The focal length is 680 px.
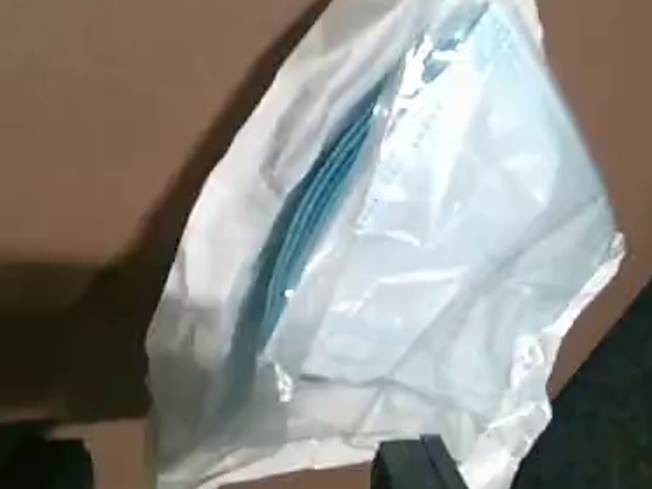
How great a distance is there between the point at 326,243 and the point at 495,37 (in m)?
0.060

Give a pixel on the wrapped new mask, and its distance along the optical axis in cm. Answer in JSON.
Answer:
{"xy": [394, 262], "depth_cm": 17.0}

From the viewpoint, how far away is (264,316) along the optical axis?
150 mm

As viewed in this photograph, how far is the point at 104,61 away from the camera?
0.357 ft

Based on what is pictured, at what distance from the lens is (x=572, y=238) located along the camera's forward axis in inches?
9.45

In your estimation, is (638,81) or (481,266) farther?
(638,81)

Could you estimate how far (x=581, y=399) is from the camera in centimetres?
58.8

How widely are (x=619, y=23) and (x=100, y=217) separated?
0.187 metres

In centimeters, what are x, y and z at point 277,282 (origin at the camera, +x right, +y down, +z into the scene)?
(-1.1, 0.8, 14.9)

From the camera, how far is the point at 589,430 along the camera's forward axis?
583mm

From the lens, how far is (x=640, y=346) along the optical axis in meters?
0.570

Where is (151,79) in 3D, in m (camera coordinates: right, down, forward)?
(-0.031, -0.029, 0.117)

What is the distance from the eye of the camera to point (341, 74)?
138 mm

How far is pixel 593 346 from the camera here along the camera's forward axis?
1.804 ft

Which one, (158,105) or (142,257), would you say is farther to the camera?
(142,257)

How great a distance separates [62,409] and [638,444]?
533mm

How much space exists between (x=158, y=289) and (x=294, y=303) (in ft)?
0.103

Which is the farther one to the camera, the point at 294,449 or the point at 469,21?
the point at 294,449
